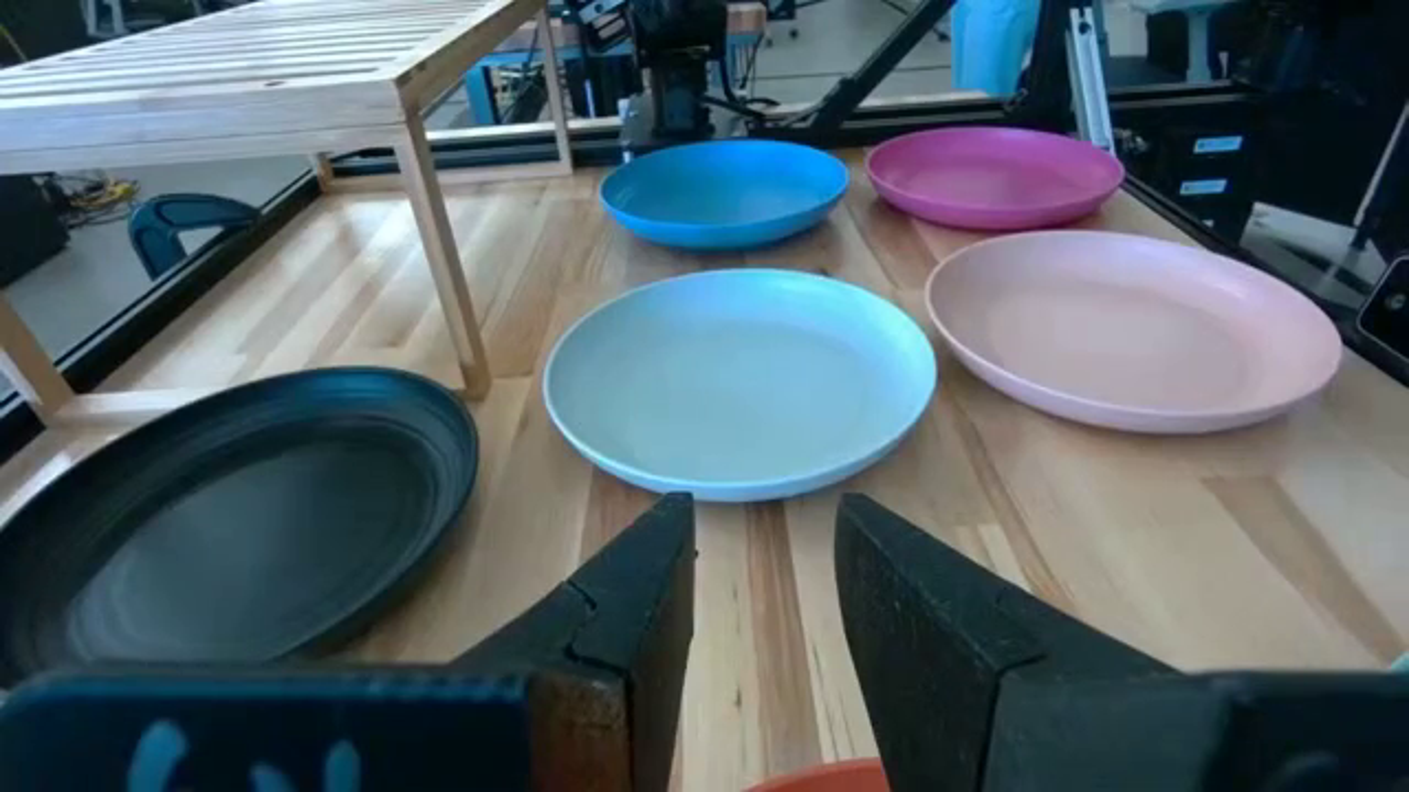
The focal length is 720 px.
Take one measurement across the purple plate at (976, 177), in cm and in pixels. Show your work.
Real span ≈ 18.5 cm
Edge pixels: (872, 179), (1121, 179)
Apparent span = 1121 - 872 = 249 px
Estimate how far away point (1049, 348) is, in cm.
39.6
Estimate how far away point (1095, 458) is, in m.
0.32
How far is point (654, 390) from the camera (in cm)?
38.7
